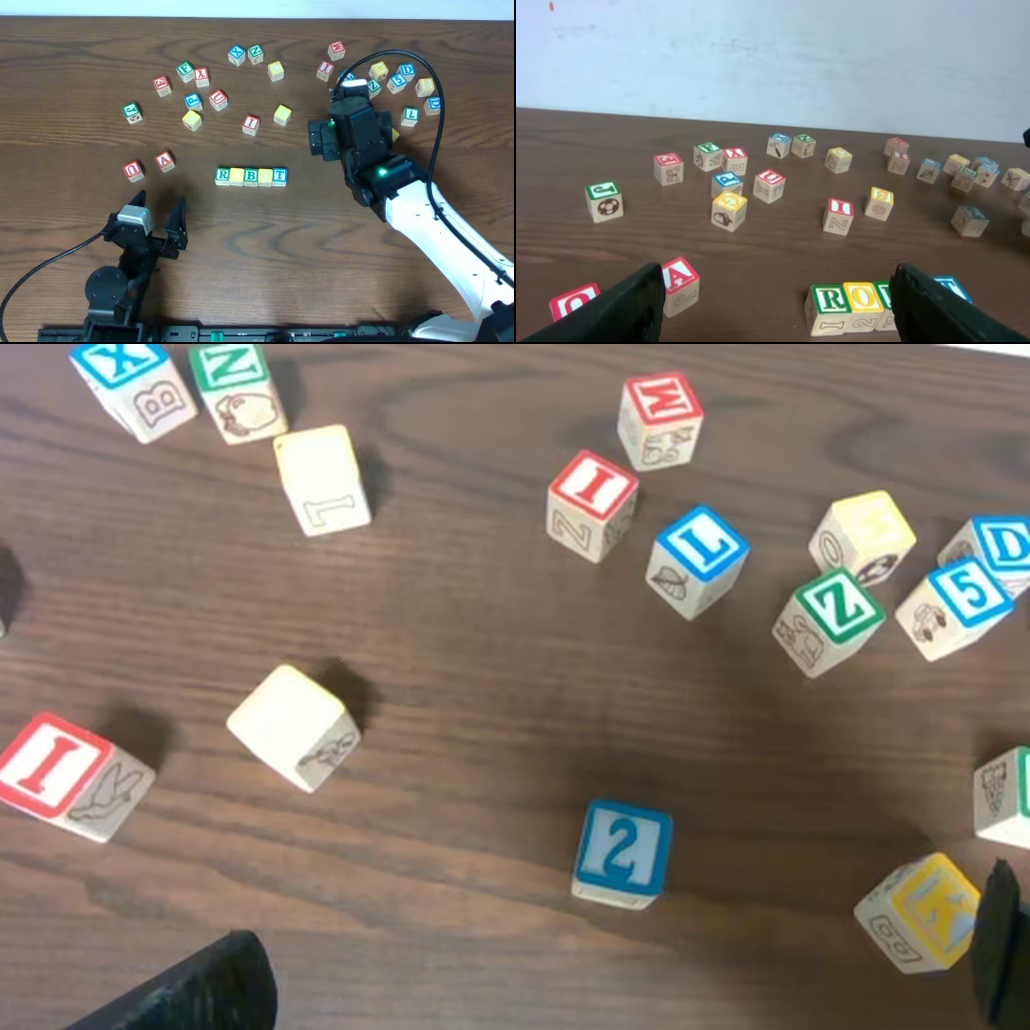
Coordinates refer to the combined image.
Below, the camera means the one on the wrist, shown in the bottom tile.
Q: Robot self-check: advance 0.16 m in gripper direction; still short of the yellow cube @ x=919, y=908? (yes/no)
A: No
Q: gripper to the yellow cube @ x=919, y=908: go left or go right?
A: It's right for the yellow cube @ x=919, y=908.
